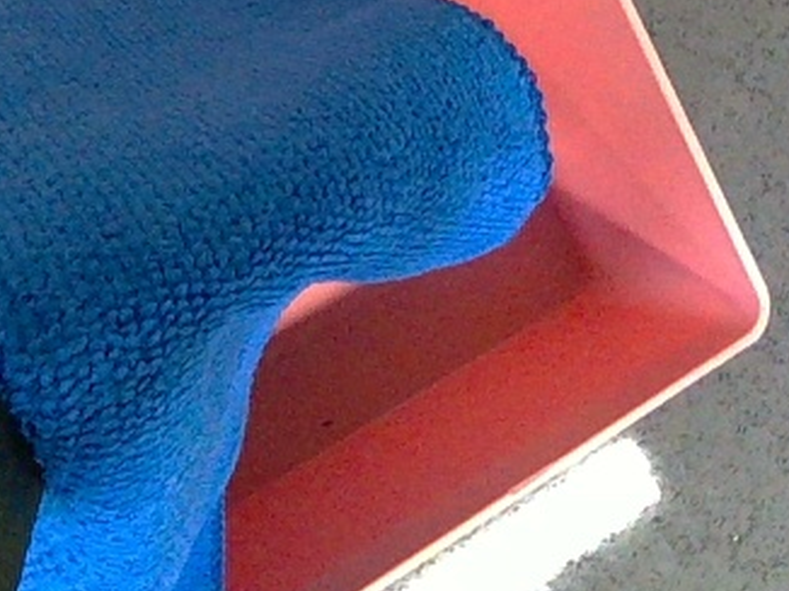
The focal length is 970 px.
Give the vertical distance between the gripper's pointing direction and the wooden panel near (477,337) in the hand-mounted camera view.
I don't see the wooden panel anywhere in the frame.
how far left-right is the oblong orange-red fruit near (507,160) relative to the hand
I can't spot any oblong orange-red fruit.
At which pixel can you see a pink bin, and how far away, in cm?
(550,27), 33.1 centimetres
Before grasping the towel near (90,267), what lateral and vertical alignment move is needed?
3.4 centimetres left, 1.2 centimetres up
